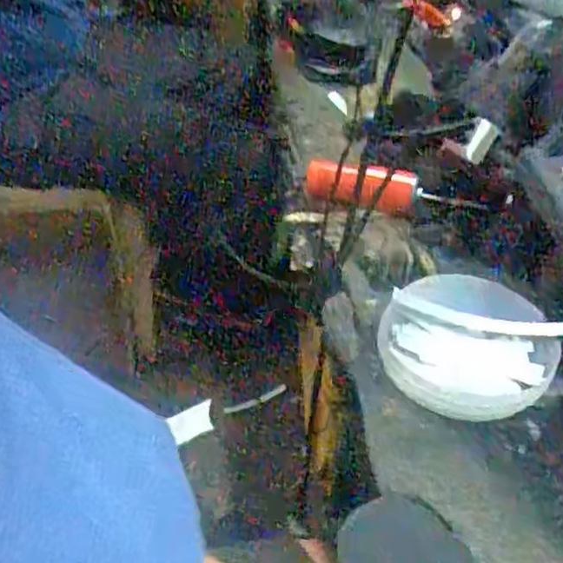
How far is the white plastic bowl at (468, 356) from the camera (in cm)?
60.0
